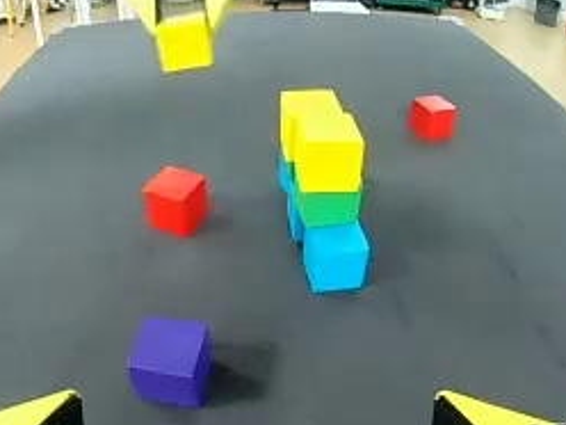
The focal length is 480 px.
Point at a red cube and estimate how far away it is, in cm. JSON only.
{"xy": [174, 199], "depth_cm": 28.8}
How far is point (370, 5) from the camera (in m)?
3.577
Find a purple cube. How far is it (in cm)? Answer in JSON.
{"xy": [172, 357], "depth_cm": 20.0}
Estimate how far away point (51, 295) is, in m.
0.263
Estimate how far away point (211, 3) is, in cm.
27.0
